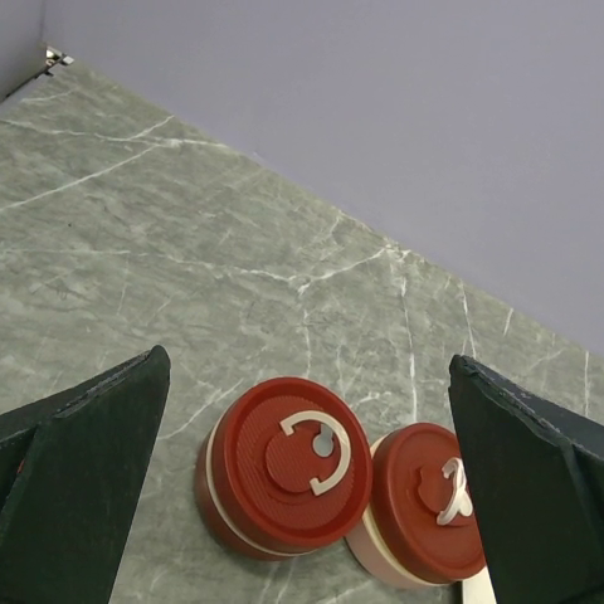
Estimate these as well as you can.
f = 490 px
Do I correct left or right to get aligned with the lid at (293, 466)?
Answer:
left
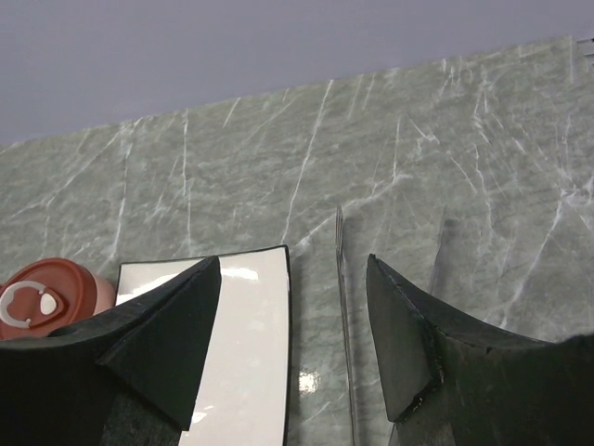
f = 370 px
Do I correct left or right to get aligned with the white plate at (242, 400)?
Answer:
left
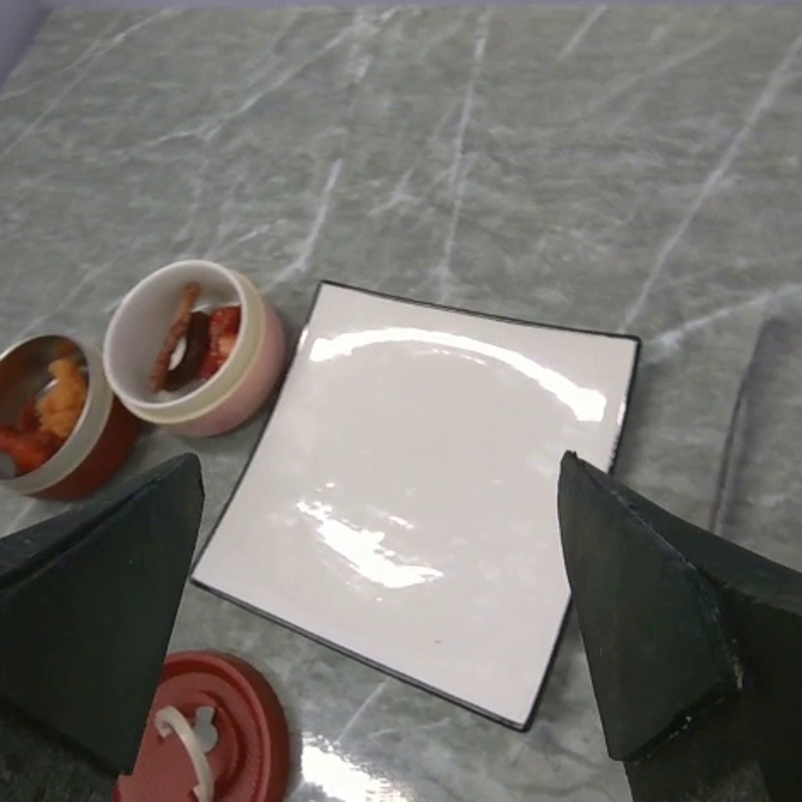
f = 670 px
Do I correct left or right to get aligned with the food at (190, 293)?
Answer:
left
